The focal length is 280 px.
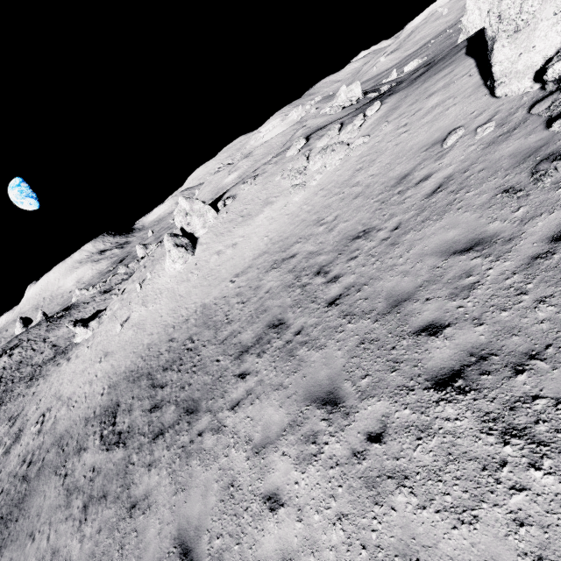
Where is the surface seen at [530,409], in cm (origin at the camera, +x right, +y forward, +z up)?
(288, 322, -149)

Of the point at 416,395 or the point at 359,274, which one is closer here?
the point at 416,395

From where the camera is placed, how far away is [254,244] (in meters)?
17.6

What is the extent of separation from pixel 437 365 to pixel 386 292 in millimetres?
2456

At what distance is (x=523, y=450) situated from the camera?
306 centimetres

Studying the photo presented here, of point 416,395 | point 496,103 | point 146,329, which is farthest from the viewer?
point 146,329

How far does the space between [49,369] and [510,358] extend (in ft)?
138

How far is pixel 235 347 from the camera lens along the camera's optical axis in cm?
1073

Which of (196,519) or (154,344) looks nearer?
(196,519)

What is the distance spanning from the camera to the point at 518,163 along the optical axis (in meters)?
6.02

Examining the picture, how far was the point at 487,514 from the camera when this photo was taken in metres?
2.96

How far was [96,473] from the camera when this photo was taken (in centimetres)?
1091

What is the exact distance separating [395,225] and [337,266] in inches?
85.6

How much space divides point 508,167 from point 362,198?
18.0 feet

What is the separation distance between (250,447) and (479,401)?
4896 millimetres

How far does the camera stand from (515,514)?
9.24 feet

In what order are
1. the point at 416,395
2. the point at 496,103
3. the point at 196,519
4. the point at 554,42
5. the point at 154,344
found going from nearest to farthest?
the point at 416,395 → the point at 196,519 → the point at 554,42 → the point at 496,103 → the point at 154,344

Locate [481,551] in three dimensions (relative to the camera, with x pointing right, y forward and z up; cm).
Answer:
(203, 284, -274)

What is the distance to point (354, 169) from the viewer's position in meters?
13.7

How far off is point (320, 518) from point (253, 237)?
15.7 meters

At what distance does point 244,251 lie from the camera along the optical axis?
711 inches

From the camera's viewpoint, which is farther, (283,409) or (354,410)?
(283,409)

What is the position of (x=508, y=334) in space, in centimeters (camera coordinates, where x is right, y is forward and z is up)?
(321, 395, -76)
